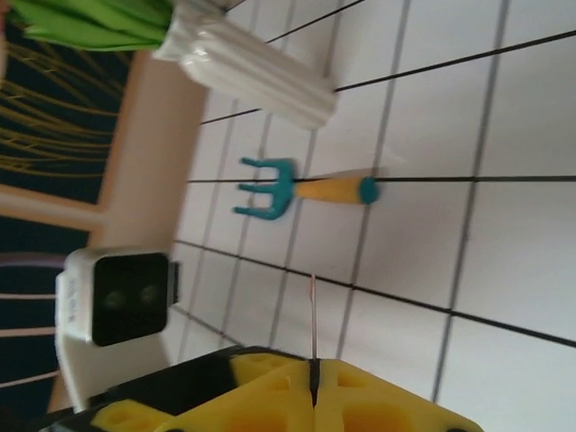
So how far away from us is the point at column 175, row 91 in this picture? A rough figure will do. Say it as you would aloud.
seventy-six centimetres
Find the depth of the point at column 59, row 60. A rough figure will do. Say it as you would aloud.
sixty-five centimetres
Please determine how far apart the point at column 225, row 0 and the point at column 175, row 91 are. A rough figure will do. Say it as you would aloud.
eighteen centimetres
